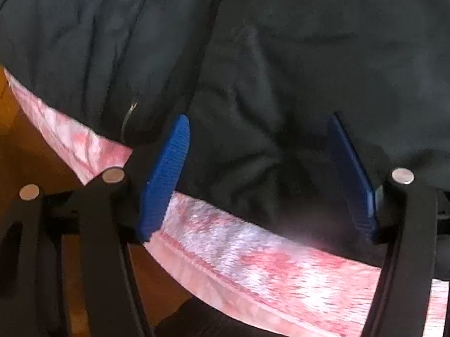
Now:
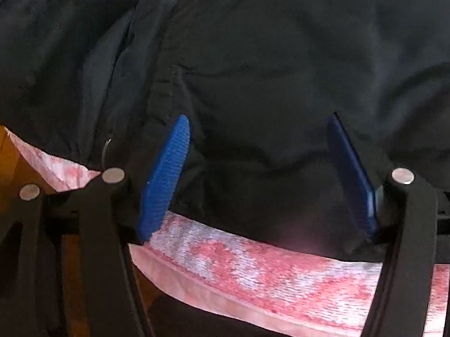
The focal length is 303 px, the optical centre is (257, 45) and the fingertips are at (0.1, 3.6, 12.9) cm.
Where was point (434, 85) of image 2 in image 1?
out of view
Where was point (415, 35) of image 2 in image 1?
out of view
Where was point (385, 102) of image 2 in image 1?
out of view
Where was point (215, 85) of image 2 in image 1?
[300, 54]
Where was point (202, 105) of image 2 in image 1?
[281, 78]
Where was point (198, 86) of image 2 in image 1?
[278, 53]
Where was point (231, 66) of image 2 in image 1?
[324, 32]
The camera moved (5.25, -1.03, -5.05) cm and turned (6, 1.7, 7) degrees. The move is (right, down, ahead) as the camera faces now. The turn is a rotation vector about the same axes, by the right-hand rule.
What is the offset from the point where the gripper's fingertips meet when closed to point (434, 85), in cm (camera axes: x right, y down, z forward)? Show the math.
Match in image 1: out of view, so can't triangulate
Depth by eye ≈ 15.7 cm
Right of the camera ≈ 10.5 cm
Down from the camera ≈ 2.3 cm
From the fingertips = (right, down, depth) − fingertips = (10.5, 2.3, 15.7) − (0.1, 3.6, 12.9) = (10.4, -1.3, 2.8) cm
Would closing now pinch that exact spot? no
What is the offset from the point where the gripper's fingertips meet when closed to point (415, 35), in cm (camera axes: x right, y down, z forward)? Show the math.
Match in image 1: out of view, so can't triangulate
Depth by eye ≈ 17.4 cm
Right of the camera ≈ 10.0 cm
Down from the camera ≈ -0.6 cm
From the fingertips = (right, down, depth) − fingertips = (10.0, -0.6, 17.4) − (0.1, 3.6, 12.9) = (9.9, -4.2, 4.5) cm
Would closing now pinch that exact spot? no
